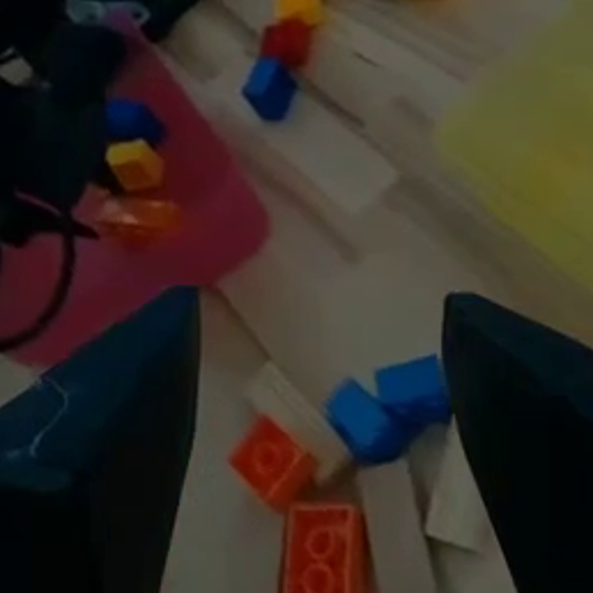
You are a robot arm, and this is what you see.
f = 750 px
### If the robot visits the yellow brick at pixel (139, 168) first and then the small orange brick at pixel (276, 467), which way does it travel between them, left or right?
Right.

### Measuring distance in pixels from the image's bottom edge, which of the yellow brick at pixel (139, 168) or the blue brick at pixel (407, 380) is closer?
The blue brick.

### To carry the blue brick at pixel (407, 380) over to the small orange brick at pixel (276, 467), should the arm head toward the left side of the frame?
Yes.

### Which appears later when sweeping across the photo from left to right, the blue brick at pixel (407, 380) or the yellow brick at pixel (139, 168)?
The blue brick.

